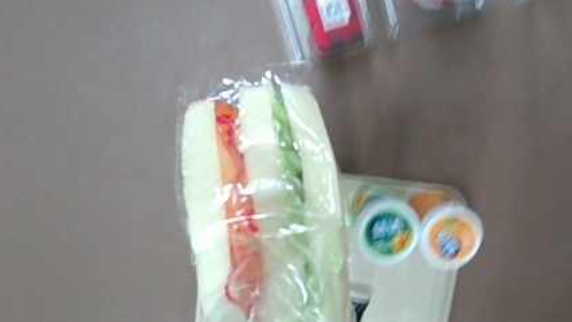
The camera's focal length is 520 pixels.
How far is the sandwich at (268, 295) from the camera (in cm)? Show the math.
Real size ≈ 4.2 cm
Endpoints: (199, 305), (347, 284)
Size in pixels = √((347 − 199)² + (305 − 284)²) = 149 px
Distance from the camera = focal length × real size ÷ size in pixels = 520 × 4.2 ÷ 149 = 14.7 cm
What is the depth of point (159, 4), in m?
0.480
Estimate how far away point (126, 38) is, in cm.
48.6
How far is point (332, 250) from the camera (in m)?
0.149
